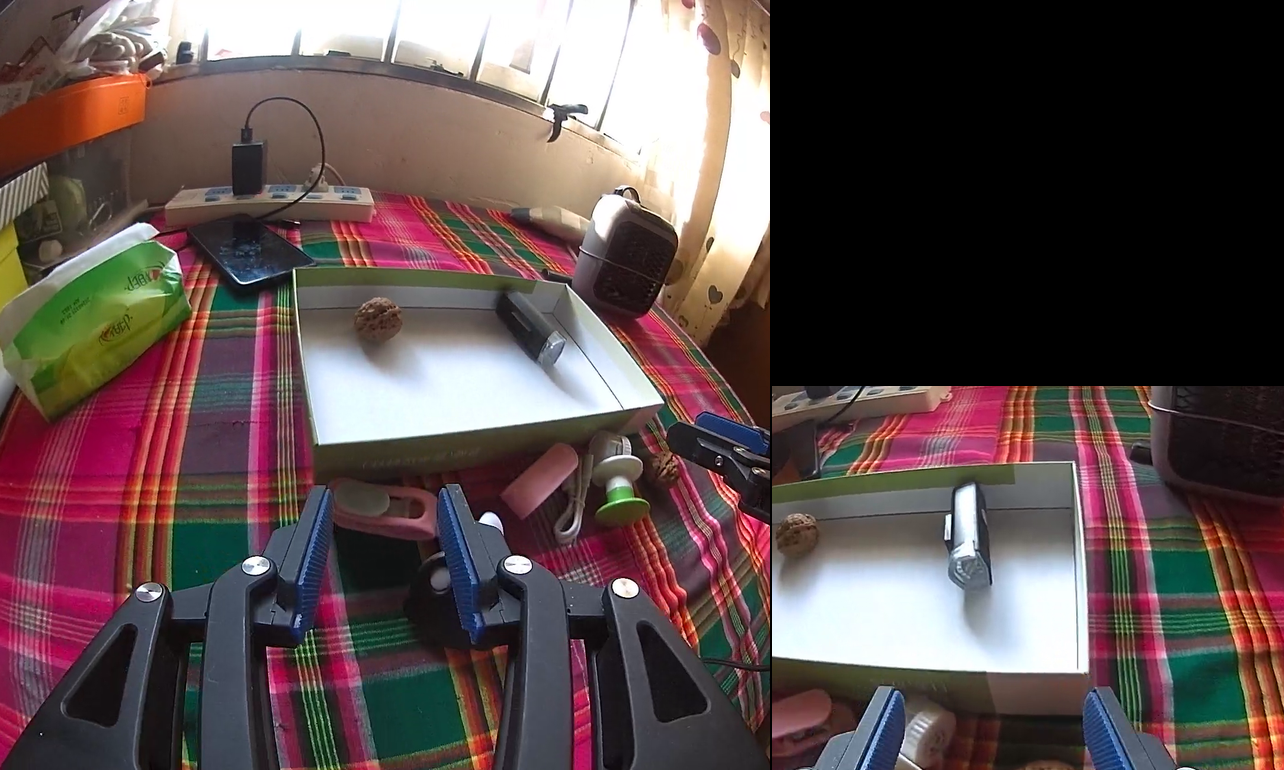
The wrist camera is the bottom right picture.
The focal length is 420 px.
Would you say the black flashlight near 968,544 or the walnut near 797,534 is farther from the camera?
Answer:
the walnut
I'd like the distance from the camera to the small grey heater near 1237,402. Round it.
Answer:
20 cm
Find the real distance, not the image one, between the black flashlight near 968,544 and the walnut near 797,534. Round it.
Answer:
12 cm
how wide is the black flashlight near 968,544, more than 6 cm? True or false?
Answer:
false
